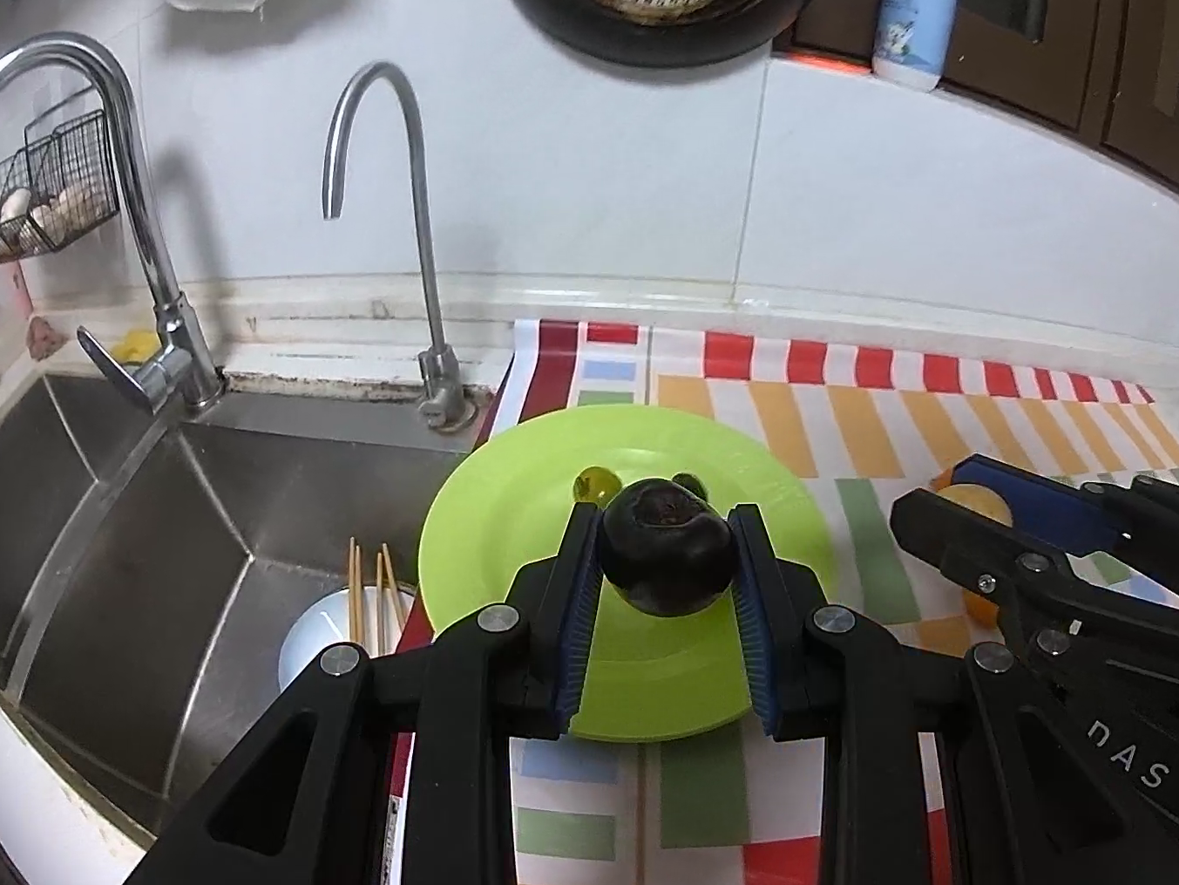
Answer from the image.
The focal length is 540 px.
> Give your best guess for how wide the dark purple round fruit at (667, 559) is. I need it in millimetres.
26 mm
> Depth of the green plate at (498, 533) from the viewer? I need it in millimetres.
277 mm
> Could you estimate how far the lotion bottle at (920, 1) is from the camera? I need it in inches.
11.7 in
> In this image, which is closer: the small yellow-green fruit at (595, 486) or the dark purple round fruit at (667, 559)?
the dark purple round fruit
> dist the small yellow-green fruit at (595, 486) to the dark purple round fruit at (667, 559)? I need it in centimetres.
19.5 cm
